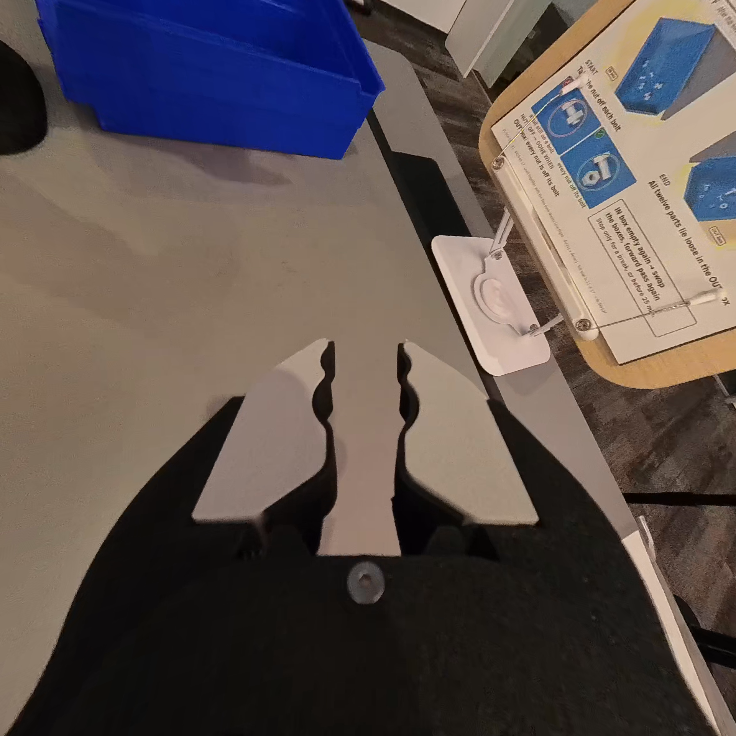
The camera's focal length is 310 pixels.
Q: Which of the wooden board located at (600, 367) and the white stand located at (493, 303) is the camera farther from? Use a full sentence.
A: Of the two, the wooden board located at (600, 367) and the white stand located at (493, 303), the farther is the white stand.
Q: how far is the blue bin located at (207, 75) from the wooden board located at (600, 367) in real life
Round it. Use a full sentence.
A: In the real scene, the wooden board located at (600, 367) and the blue bin located at (207, 75) are separated by 18 inches, point to point.
Q: Let me know the depth of the bare grey table located at (159, 278). Round it. Use a full sentence.
A: In this image, the depth of the bare grey table located at (159, 278) is roughly 11 inches.
Q: So how far away from us is point (695, 43) in this picture? Round it. Use a full sentence.
A: In camera coordinates, point (695, 43) has a depth of 10 inches.
Q: How far does the white stand located at (493, 303) sit from the bare grey table located at (159, 278)? Round it. Reply in plain English.
A: Straight-line distance, the bare grey table located at (159, 278) to the white stand located at (493, 303): 16 inches.
